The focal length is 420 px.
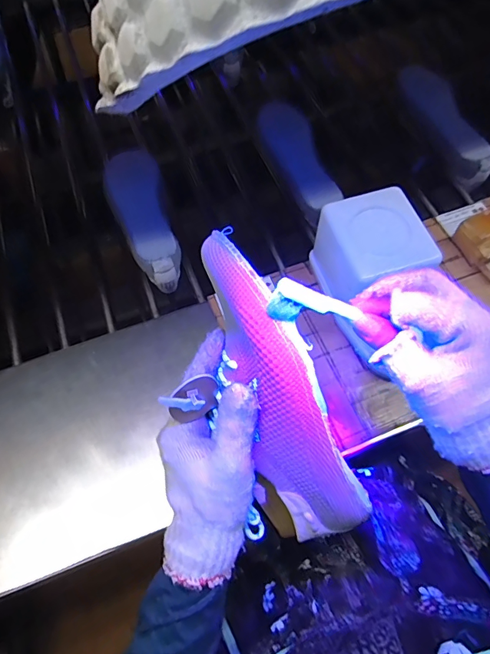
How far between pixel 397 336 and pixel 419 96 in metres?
0.57

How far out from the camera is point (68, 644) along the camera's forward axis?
42.07 inches

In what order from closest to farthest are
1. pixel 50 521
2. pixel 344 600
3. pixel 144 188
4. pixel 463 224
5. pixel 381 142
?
pixel 344 600, pixel 50 521, pixel 463 224, pixel 144 188, pixel 381 142

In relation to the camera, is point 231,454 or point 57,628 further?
point 57,628

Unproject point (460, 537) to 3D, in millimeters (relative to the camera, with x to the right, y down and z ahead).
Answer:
(241, 235, 474)

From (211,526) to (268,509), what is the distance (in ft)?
0.18

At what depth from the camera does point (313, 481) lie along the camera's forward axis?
0.987 ft

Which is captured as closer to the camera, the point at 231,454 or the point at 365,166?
the point at 231,454

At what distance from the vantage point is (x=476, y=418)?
27.3 cm

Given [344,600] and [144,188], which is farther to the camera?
[144,188]

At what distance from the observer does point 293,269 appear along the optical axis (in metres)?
0.57

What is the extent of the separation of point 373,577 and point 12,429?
1.342ft

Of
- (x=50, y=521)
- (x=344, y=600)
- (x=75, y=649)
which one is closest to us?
(x=344, y=600)

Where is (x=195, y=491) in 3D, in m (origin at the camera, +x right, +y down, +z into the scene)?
(-0.034, 0.111, 0.287)

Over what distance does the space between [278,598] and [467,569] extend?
190 millimetres

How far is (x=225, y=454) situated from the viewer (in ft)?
0.91

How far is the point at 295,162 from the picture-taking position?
2.119 feet

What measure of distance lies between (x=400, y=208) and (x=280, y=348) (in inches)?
11.48

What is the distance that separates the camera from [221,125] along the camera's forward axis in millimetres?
794

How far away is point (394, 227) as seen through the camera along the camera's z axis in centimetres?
45.1

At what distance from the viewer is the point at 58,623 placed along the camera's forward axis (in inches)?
42.37

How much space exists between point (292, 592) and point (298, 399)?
252mm

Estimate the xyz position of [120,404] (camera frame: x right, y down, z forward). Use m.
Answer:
(-0.143, 0.089, 0.486)
